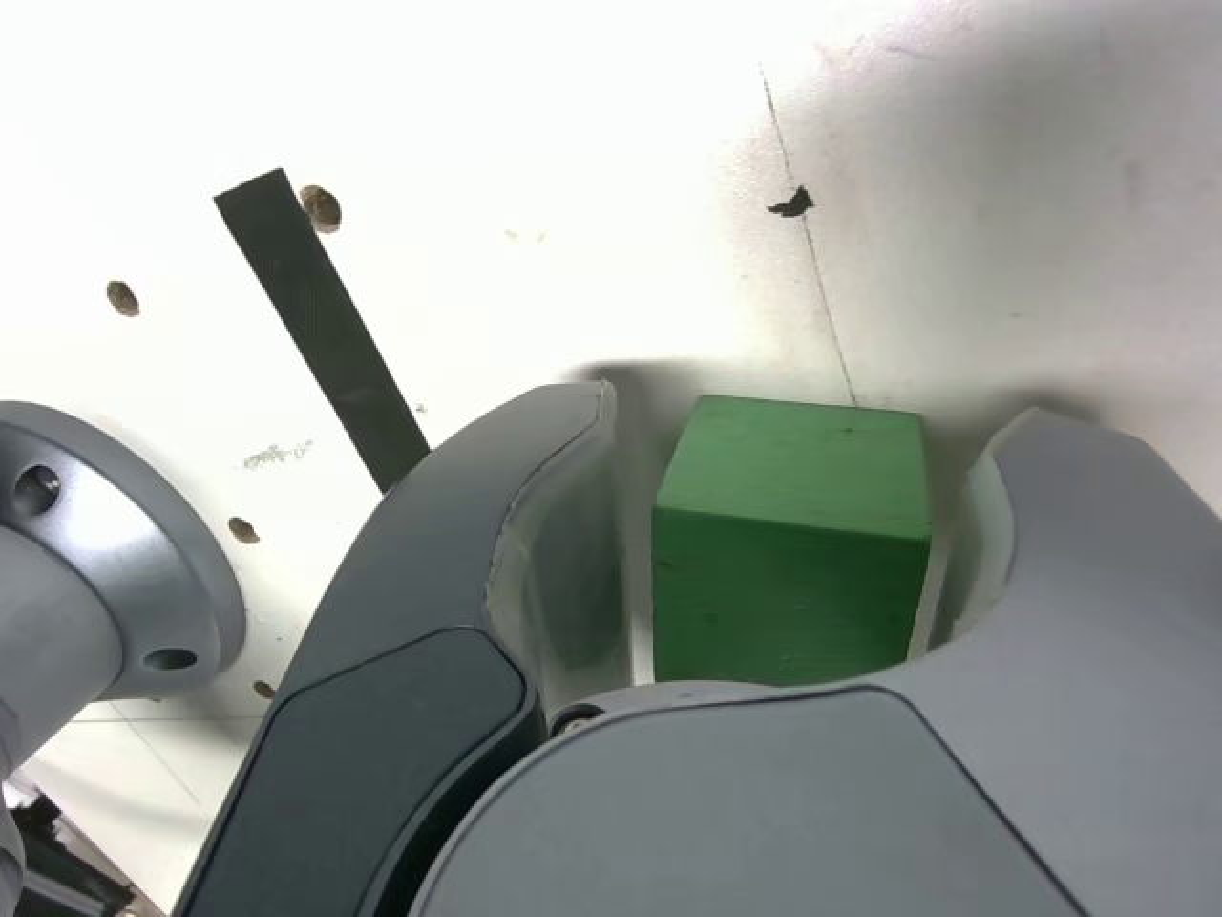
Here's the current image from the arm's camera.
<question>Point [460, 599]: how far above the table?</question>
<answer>7.7 cm.</answer>
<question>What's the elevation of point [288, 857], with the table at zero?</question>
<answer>10.5 cm.</answer>
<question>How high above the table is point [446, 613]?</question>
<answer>7.9 cm.</answer>
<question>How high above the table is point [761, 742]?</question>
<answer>9.1 cm.</answer>
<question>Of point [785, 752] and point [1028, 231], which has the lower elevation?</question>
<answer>Point [1028, 231].</answer>
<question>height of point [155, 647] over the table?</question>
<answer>2.0 cm.</answer>
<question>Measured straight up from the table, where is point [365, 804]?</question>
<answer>10.0 cm.</answer>
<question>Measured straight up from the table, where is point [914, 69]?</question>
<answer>0.0 cm.</answer>
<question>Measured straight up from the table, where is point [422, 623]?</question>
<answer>8.1 cm.</answer>
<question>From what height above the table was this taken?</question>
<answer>12.9 cm.</answer>
